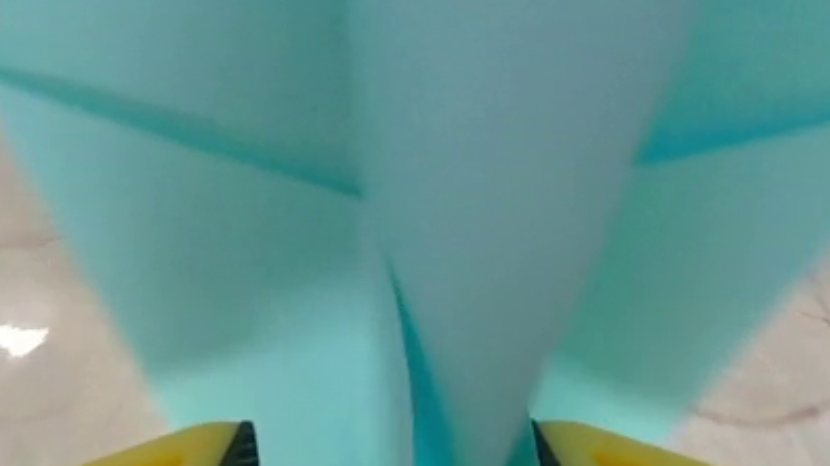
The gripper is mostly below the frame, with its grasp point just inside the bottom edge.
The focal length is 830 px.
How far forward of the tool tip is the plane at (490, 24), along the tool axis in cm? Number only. 2.9
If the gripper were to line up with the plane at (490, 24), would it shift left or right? right
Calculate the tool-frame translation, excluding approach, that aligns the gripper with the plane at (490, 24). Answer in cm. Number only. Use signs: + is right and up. 1.2, 4.2
